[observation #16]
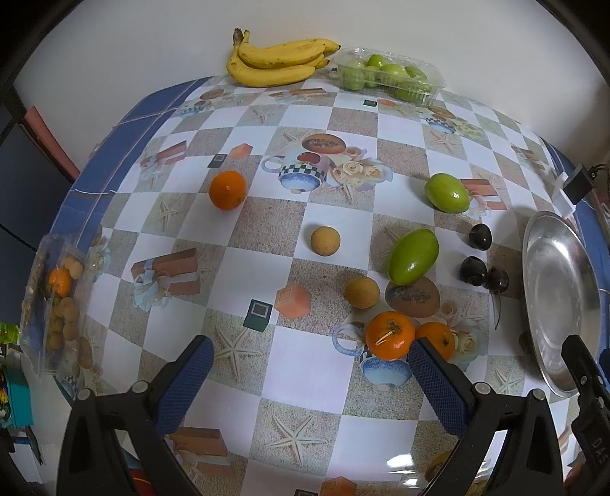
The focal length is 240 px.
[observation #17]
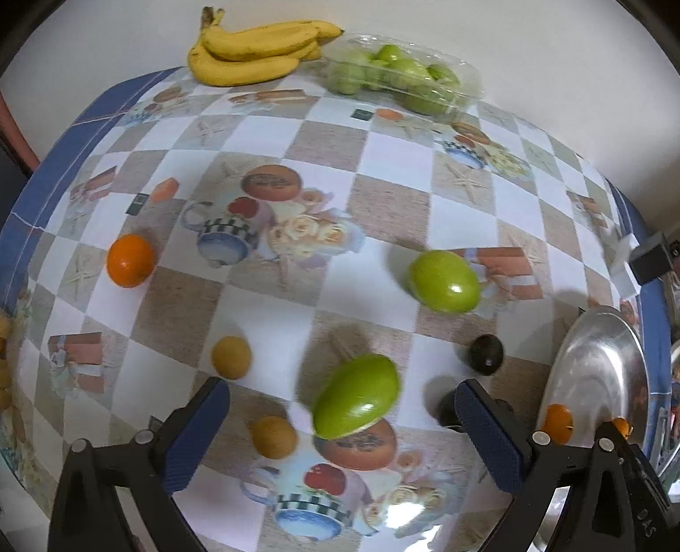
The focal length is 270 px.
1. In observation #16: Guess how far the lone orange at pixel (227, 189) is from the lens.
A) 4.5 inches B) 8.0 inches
B)
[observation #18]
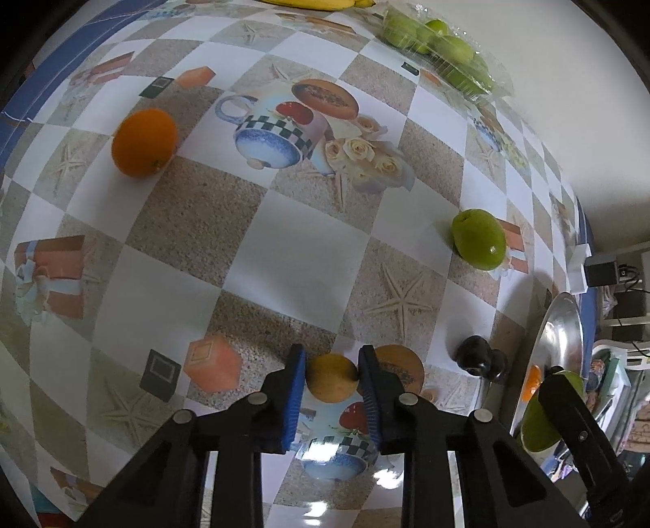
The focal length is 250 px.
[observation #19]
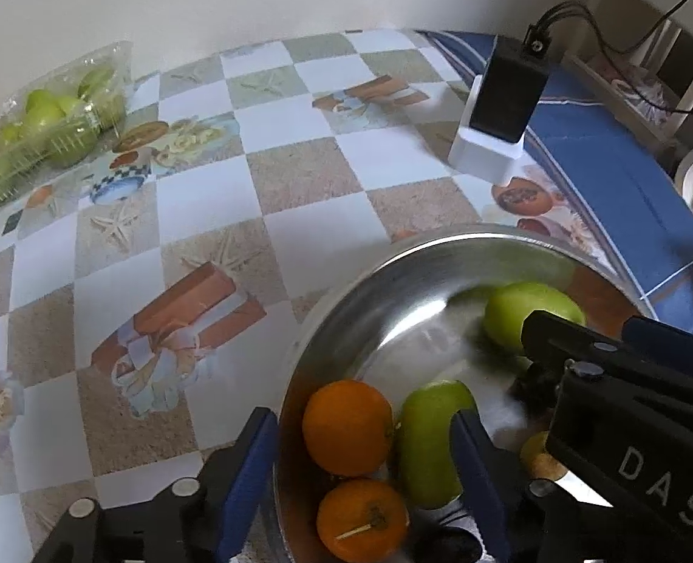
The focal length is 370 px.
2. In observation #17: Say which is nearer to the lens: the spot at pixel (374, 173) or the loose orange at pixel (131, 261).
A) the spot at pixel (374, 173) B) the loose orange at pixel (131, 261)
B)
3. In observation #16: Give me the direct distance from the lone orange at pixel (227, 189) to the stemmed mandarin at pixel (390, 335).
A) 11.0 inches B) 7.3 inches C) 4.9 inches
B)
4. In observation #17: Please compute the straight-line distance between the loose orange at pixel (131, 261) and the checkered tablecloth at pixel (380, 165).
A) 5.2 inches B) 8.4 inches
B)
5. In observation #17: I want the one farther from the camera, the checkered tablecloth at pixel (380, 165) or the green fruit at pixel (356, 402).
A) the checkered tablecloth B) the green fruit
A)
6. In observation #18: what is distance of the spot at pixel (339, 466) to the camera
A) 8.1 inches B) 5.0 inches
B)
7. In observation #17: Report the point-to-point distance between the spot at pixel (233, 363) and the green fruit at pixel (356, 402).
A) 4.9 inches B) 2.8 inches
B)
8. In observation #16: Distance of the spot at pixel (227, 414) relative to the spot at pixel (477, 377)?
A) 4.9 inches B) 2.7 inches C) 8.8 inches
C)
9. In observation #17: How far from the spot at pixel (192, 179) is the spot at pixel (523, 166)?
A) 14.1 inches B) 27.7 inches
A)
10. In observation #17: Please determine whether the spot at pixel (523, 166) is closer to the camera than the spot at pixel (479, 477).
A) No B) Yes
A)
